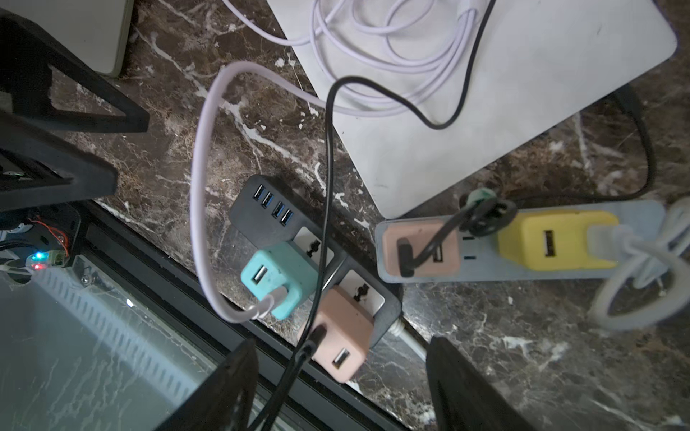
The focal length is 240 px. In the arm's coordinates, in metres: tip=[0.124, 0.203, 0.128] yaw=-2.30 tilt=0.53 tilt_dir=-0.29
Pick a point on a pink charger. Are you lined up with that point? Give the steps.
Pink charger: at (343, 332)
Going straight down, the gripper lands at: (373, 287)
Gap right in the picture: about -0.011 m
Gap up in the picture: about -0.013 m
Picture right, in the arm's axes = (cos(yaw), sin(yaw)) = (cos(-2.30), sin(-2.30)) = (-0.666, -0.746)
Picture up, in the arm's axes = (-sin(yaw), cos(yaw)) = (0.746, -0.666)
Move = gap right * picture right + gap up * picture up = -0.011 * (-0.666, -0.746) + (-0.013) * (0.746, -0.666) = (-0.002, 0.017) m
Goal = tip + move = (0.124, 0.203) + (-0.002, 0.017) = (0.122, 0.220) m
Distance to move = sqrt((-0.002)^2 + 0.017^2) = 0.017 m
Lined up (within 0.02 m)? 0.017 < 0.02, so yes
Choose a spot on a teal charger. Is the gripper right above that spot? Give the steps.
Teal charger: at (276, 276)
Going straight down, the gripper lands at: (373, 287)
Gap right in the picture: about -0.054 m
Gap up in the picture: about 0.016 m
Picture right, in the arm's axes = (cos(yaw), sin(yaw)) = (cos(-2.30), sin(-2.30)) = (-0.666, -0.746)
Picture up, in the arm's axes = (-sin(yaw), cos(yaw)) = (0.746, -0.666)
Move = gap right * picture right + gap up * picture up = -0.054 * (-0.666, -0.746) + 0.016 * (0.746, -0.666) = (0.048, 0.030) m
Goal = tip + move = (0.124, 0.203) + (0.048, 0.030) = (0.172, 0.233) m
Distance to move = sqrt(0.048^2 + 0.030^2) = 0.057 m
Lined up (within 0.02 m)? 0.057 >= 0.02, so no
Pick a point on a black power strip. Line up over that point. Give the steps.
Black power strip: at (268, 212)
Going straight down, the gripper lands at: (373, 287)
Gap right in the picture: about -0.088 m
Gap up in the picture: about 0.053 m
Picture right, in the arm's axes = (cos(yaw), sin(yaw)) = (cos(-2.30), sin(-2.30)) = (-0.666, -0.746)
Picture up, in the arm's axes = (-sin(yaw), cos(yaw)) = (0.746, -0.666)
Move = gap right * picture right + gap up * picture up = -0.088 * (-0.666, -0.746) + 0.053 * (0.746, -0.666) = (0.098, 0.030) m
Goal = tip + move = (0.124, 0.203) + (0.098, 0.030) = (0.222, 0.233) m
Distance to move = sqrt(0.098^2 + 0.030^2) = 0.102 m
Lined up to begin with (within 0.02 m)? 0.102 >= 0.02, so no
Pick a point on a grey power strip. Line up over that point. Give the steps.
Grey power strip: at (482, 261)
Going straight down, the gripper lands at: (373, 287)
Gap right in the picture: about 0.074 m
Gap up in the picture: about 0.022 m
Picture right, in the arm's axes = (cos(yaw), sin(yaw)) = (cos(-2.30), sin(-2.30)) = (-0.666, -0.746)
Picture up, in the arm's axes = (-sin(yaw), cos(yaw)) = (0.746, -0.666)
Move = gap right * picture right + gap up * picture up = 0.074 * (-0.666, -0.746) + 0.022 * (0.746, -0.666) = (-0.033, -0.070) m
Goal = tip + move = (0.124, 0.203) + (-0.033, -0.070) = (0.091, 0.133) m
Distance to move = sqrt((-0.033)^2 + (-0.070)^2) = 0.077 m
Lined up to begin with (within 0.02 m)? 0.077 >= 0.02, so no
